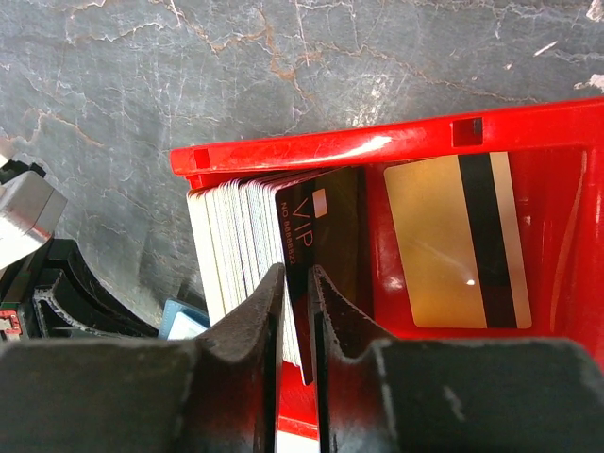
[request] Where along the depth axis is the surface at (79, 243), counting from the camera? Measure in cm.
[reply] The surface at (79, 243) sits about 33.1 centimetres away.
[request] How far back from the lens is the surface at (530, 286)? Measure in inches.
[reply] The camera is 6.3 inches from the surface at (530, 286).
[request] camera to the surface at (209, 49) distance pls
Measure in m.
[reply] It's about 0.214 metres away.
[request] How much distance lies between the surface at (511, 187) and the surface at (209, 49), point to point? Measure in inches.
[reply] 6.9 inches or so.
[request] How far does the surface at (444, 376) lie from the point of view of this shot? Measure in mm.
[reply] Roughly 32 millimetres.
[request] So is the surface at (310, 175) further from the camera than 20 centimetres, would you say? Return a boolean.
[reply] false
